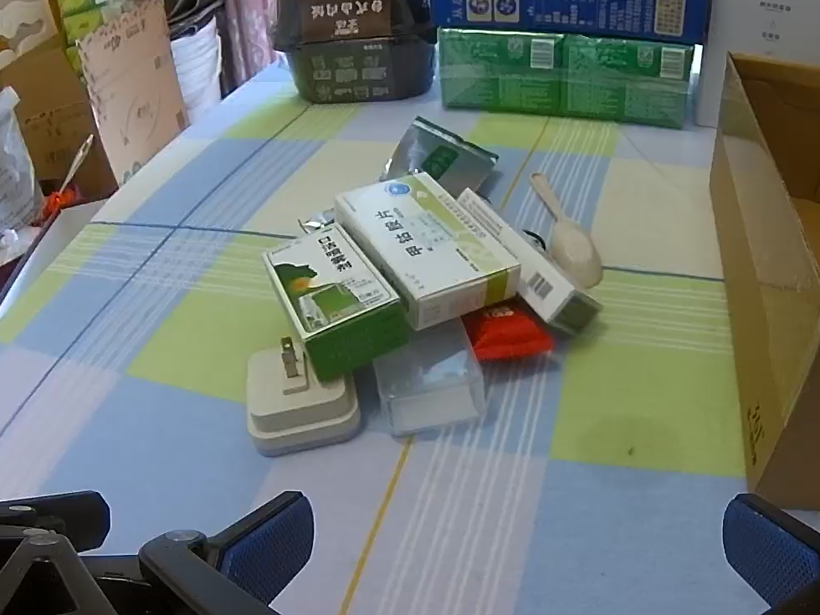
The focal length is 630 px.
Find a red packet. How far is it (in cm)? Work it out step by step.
Location: (509, 335)
Edge pixels: (471, 345), (540, 323)
Span in pixels = √((540 − 471)² + (345 − 323)²) = 72 px
Actual span ≈ 4.0 cm
Distance = focal length × actual span ÷ span in pixels = 630 × 4.0 ÷ 72 = 35.0 cm
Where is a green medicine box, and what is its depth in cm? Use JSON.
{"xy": [337, 305], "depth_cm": 30.2}
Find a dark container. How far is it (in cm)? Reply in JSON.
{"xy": [354, 29], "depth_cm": 58.8}
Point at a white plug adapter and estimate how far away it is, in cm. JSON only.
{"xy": [304, 410], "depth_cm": 30.0}
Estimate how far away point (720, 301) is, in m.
0.389
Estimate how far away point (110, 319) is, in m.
0.378
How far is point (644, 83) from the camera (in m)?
0.552
